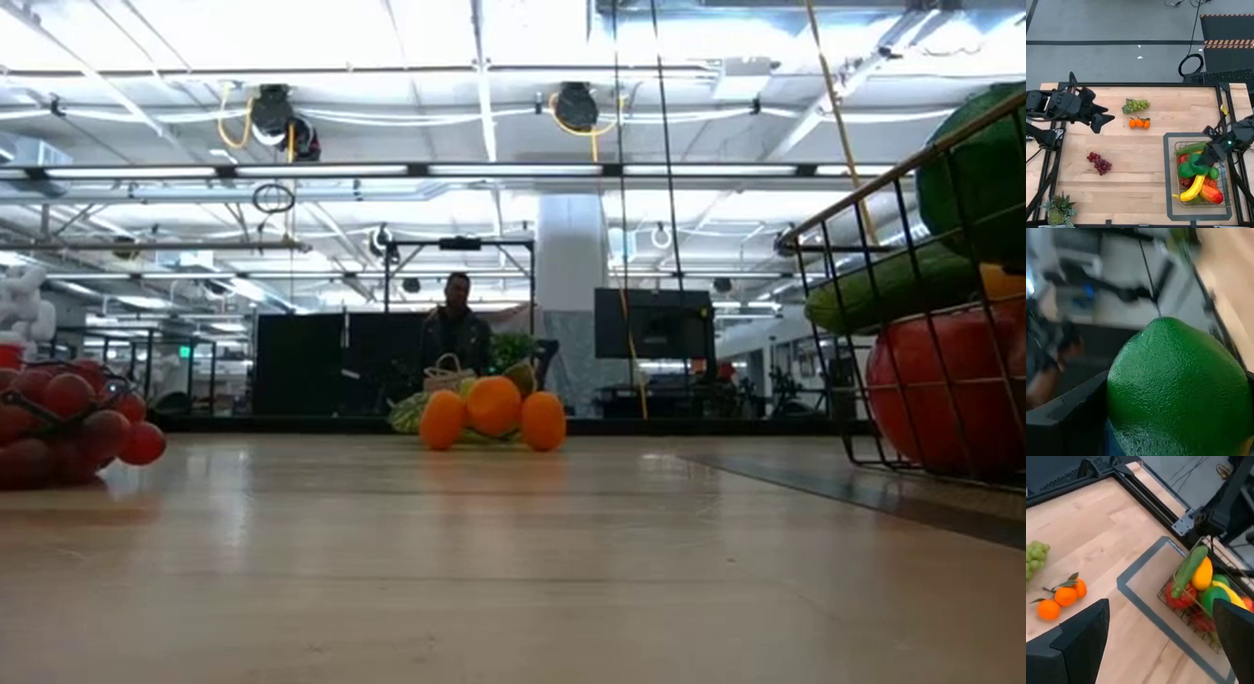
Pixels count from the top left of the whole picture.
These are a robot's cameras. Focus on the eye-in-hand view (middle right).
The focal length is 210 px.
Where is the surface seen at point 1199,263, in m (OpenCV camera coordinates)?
(0.184, -0.239, 0.614)

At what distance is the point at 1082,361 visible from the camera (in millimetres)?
2208

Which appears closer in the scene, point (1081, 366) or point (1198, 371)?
point (1198, 371)

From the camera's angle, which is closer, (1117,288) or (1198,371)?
(1198,371)

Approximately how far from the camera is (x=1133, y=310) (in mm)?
3773

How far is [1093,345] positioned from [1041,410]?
2.36 meters

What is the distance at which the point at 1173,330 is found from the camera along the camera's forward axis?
87 millimetres

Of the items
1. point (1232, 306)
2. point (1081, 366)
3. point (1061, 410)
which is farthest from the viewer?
point (1081, 366)

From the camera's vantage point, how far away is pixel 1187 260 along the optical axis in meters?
0.63

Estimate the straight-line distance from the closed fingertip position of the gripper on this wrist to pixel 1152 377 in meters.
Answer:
0.03

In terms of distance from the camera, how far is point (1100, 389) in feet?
0.29

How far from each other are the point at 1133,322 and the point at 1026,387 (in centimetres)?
218.7

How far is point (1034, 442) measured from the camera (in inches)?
1.94

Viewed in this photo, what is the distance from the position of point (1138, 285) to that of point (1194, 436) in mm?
824

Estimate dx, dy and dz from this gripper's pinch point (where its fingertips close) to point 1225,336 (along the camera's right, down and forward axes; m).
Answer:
(0.193, -0.033, 0.381)

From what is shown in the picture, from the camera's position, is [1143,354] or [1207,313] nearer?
[1143,354]

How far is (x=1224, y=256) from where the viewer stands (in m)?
0.51

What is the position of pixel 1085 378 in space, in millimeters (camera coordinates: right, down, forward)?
(-551, 370, 2117)

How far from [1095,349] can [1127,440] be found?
2.32 metres

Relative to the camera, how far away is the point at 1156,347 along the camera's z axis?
3.30 inches

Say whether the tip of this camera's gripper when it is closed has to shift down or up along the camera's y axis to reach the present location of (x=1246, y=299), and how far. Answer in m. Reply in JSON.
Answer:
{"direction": "up", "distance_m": 0.112}

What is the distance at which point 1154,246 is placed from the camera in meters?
0.68

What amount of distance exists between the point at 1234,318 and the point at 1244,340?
0.06 metres

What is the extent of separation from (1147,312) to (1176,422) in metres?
3.58

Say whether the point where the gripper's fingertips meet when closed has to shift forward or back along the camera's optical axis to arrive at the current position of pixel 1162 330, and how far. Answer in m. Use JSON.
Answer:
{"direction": "back", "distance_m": 0.020}

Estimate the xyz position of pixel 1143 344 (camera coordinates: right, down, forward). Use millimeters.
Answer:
(2, 1, 88)

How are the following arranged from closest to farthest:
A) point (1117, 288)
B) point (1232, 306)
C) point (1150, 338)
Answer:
point (1150, 338) < point (1232, 306) < point (1117, 288)
